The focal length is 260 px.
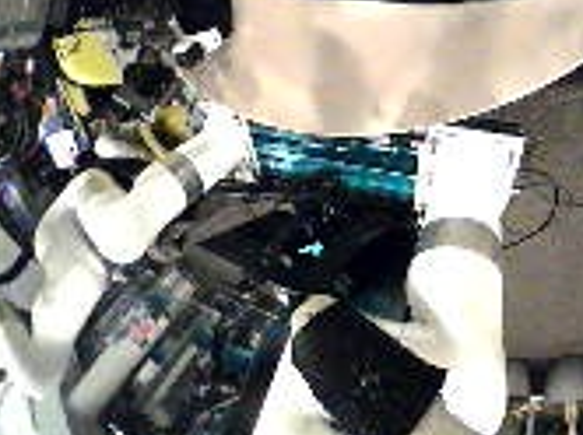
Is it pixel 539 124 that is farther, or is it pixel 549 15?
pixel 539 124

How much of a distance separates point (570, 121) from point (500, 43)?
0.923 m

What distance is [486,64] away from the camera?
0.169 m

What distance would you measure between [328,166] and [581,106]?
0.971m

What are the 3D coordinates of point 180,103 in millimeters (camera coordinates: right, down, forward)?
(-788, -722, 1692)

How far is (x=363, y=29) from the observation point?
0.715ft

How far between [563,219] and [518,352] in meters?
1.702

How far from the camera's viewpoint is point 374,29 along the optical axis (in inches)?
8.34

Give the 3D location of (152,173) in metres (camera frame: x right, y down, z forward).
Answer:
(-0.235, -0.063, 0.435)

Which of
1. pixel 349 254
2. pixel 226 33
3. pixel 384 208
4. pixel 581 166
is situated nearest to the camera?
pixel 226 33

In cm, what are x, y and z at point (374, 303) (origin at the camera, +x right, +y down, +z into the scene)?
(10.2, 11.7, 33.8)

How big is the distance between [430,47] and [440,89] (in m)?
0.045

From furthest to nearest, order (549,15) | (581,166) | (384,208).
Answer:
(581,166), (384,208), (549,15)

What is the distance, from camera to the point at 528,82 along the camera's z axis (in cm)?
15.4

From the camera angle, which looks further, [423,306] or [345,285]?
[345,285]

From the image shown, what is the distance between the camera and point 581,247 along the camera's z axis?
826 millimetres

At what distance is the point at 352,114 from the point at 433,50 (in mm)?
123

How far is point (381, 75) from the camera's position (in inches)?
9.48

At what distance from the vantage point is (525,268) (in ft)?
3.667

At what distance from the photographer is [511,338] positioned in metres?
1.629

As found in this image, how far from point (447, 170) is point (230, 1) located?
37.8cm

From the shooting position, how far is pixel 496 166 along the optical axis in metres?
0.269
